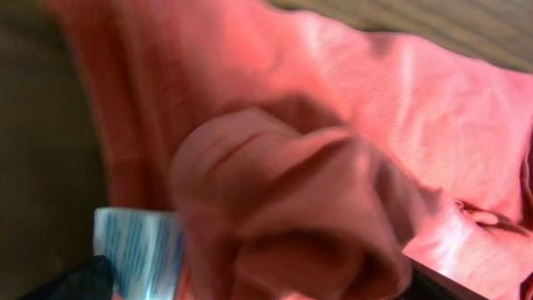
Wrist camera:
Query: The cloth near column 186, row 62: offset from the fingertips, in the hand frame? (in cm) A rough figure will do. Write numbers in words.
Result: two centimetres left, six centimetres up and three centimetres forward
